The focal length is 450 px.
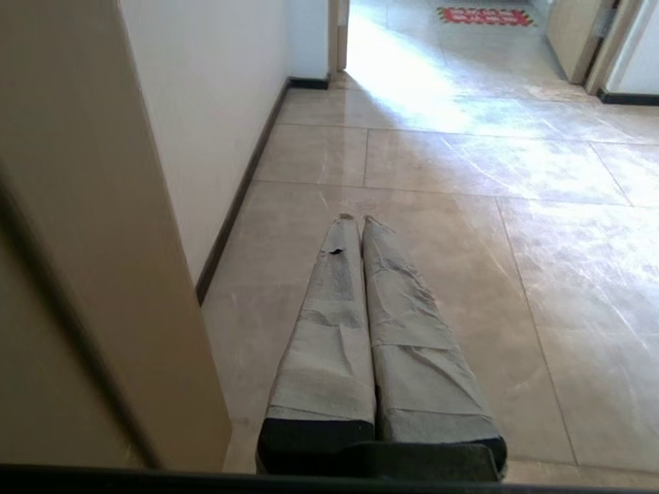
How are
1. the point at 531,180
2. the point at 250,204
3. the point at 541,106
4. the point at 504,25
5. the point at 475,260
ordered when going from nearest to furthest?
1. the point at 475,260
2. the point at 250,204
3. the point at 531,180
4. the point at 541,106
5. the point at 504,25

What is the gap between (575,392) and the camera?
88.0cm

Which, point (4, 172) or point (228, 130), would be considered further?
point (228, 130)

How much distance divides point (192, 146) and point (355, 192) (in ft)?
1.908

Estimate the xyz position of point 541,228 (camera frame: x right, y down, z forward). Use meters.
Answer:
(0.592, -0.050, 1.270)

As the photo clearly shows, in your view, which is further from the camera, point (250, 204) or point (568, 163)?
point (568, 163)

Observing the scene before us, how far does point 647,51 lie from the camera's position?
5.927ft

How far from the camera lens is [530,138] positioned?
1.677 metres

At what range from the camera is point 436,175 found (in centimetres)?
147.5

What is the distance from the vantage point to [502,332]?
3.242ft

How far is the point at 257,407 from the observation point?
32.91 inches

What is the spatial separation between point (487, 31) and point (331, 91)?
1340 mm

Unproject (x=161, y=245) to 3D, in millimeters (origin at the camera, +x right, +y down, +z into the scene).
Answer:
(-169, -1, 444)

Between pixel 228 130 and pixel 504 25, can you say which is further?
pixel 504 25

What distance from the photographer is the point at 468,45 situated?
2.509 metres

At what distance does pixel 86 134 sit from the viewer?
30.8 cm

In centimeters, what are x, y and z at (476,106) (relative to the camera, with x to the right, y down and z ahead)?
(61.4, -58.9, 189.5)

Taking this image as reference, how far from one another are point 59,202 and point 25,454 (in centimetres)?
17.0

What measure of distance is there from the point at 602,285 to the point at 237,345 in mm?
883

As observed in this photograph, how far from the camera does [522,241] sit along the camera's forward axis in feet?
4.021

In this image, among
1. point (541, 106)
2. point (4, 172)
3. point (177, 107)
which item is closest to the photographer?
point (4, 172)

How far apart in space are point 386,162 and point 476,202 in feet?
1.104

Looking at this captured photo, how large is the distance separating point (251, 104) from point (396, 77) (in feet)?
3.253
